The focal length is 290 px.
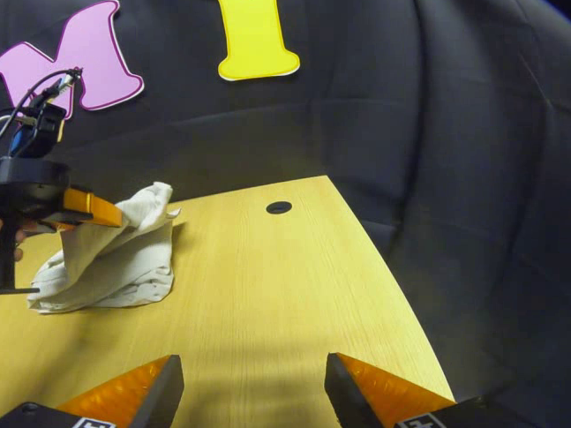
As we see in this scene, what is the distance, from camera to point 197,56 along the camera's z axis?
480 millimetres

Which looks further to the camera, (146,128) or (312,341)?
(146,128)

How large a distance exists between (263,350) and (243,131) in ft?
1.685

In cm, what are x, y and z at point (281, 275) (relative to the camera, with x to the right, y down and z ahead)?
(-0.4, 10.7, 42.5)

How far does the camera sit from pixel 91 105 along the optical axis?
48.2cm

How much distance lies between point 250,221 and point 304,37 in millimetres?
471

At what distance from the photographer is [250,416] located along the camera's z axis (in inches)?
8.64

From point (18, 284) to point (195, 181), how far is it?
57.0 cm

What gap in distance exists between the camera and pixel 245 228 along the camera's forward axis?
22.11 inches

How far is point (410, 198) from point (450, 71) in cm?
38.4

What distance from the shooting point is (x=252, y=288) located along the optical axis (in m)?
0.408

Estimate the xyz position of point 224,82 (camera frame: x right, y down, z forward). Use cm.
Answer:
(-11.8, -31.9, 53.1)

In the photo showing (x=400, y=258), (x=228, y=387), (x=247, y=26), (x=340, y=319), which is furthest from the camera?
(x=400, y=258)

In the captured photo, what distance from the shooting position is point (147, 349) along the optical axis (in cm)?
30.6

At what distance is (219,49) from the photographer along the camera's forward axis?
48.0 cm

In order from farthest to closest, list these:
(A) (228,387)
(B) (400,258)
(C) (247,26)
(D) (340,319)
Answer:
(B) (400,258)
(C) (247,26)
(D) (340,319)
(A) (228,387)

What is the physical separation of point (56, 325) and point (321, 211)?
582mm

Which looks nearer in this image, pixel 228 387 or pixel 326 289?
pixel 228 387

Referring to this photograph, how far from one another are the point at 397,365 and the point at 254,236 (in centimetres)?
36.1

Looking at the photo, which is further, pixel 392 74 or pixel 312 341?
pixel 392 74

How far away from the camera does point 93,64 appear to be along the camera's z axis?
42.2cm

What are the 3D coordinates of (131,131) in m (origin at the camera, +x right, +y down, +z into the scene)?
(-0.341, -0.223, 0.554)

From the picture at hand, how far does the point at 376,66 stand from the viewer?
21.51 inches
